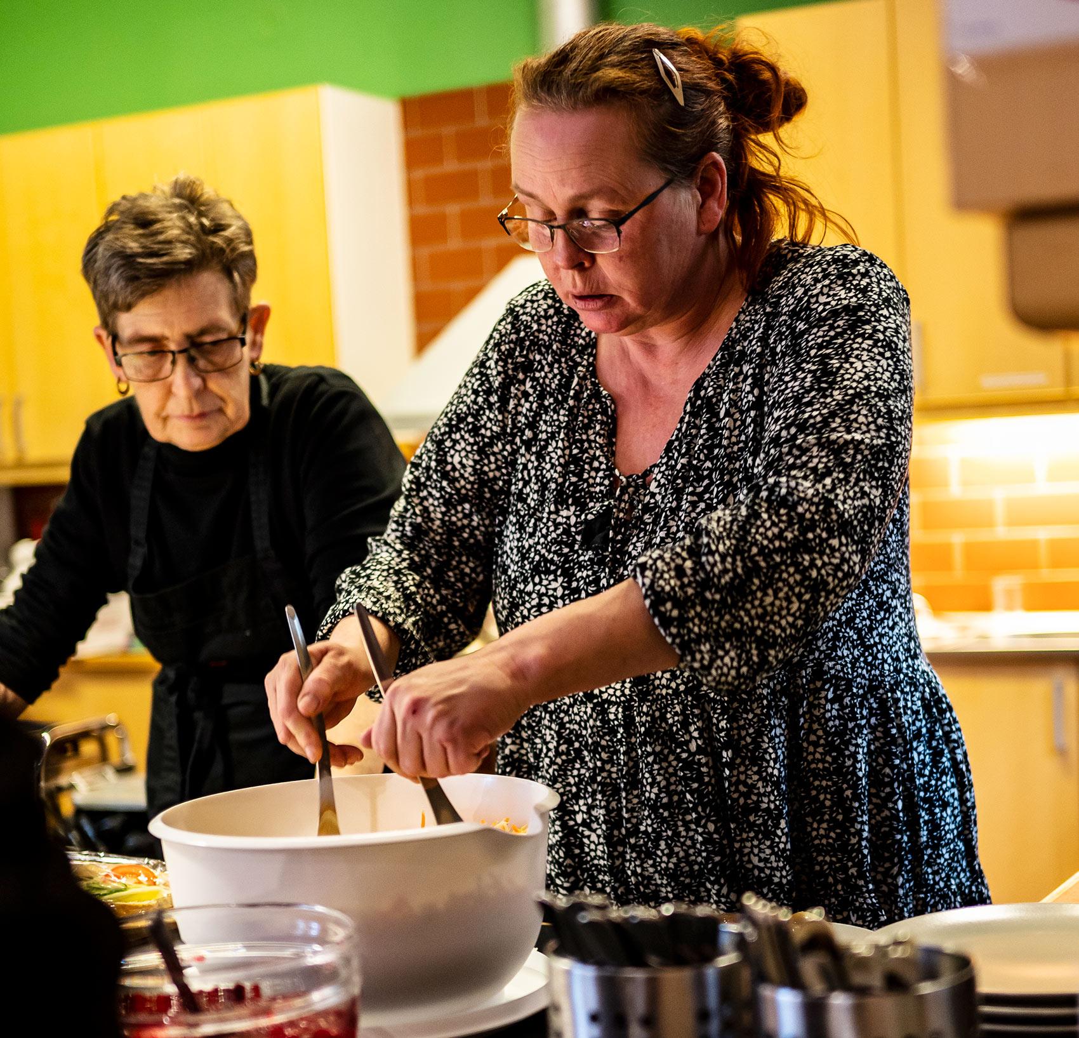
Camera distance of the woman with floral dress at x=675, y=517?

Looks like 2.04 m.

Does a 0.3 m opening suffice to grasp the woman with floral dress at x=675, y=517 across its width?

no

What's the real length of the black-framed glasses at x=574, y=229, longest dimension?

It's 0.16 m long.

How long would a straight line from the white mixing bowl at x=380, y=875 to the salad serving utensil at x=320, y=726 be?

0.36 m or so.

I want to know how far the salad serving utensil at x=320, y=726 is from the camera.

1.91 m, roughly.

